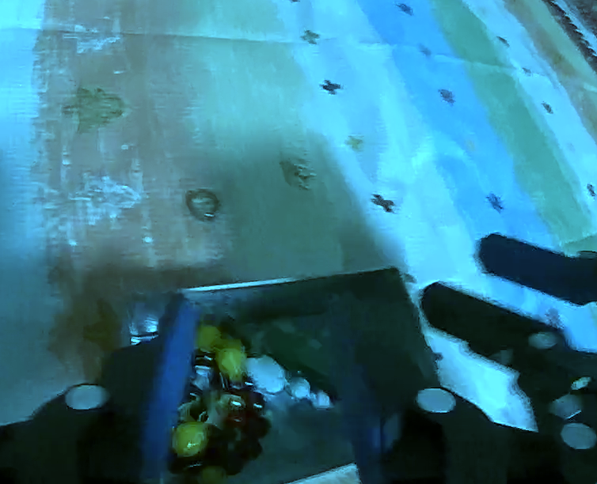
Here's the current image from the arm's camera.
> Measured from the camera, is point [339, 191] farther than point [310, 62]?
no
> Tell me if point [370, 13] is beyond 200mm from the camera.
yes
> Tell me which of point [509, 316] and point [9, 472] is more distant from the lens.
point [509, 316]
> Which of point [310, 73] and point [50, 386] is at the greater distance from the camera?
point [310, 73]
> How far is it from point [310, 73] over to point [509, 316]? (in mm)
about 303mm
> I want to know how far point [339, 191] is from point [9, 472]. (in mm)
about 301mm
